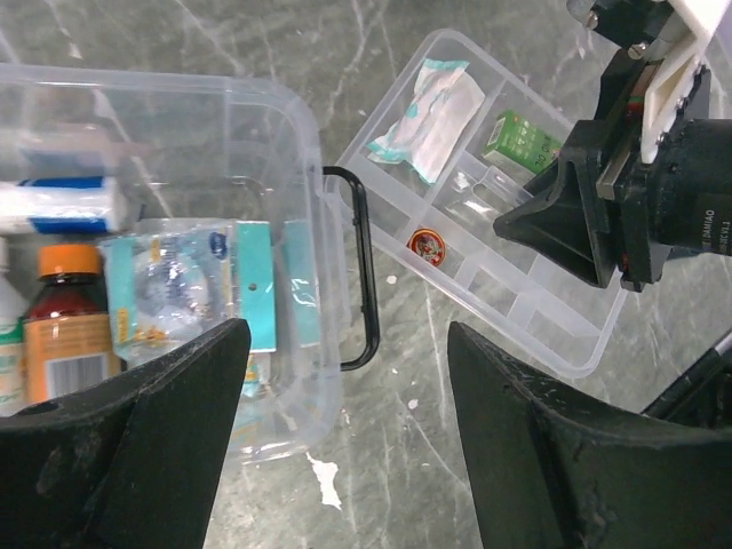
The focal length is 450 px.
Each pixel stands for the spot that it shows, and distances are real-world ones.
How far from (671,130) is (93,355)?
0.292 m

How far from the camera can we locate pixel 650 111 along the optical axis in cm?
16.6

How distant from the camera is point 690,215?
0.184 metres

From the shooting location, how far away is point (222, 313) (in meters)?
0.262

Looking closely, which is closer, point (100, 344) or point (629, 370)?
point (100, 344)

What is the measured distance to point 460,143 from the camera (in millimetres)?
296

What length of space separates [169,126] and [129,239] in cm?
7.9

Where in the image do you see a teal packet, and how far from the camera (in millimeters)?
[195, 286], 259 millimeters

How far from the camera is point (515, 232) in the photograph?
0.280 m

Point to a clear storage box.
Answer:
[292, 150]

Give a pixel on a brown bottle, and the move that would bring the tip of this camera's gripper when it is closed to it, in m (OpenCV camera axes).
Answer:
(66,320), offset (-0.158, 0.004, 0.083)

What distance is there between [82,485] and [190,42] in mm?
323

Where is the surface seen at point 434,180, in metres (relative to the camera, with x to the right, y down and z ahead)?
(0.044, -0.062, 0.288)

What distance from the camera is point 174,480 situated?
0.094 meters

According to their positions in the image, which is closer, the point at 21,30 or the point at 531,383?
the point at 531,383

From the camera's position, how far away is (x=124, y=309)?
0.801 feet

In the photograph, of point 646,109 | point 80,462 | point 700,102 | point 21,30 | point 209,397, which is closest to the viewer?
point 80,462

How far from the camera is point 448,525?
0.336m

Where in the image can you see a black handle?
[365,268]

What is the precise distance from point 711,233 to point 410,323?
0.200 metres

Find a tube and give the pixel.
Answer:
(63, 206)

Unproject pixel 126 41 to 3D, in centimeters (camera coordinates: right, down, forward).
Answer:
(-15.9, -15.8, 29.6)
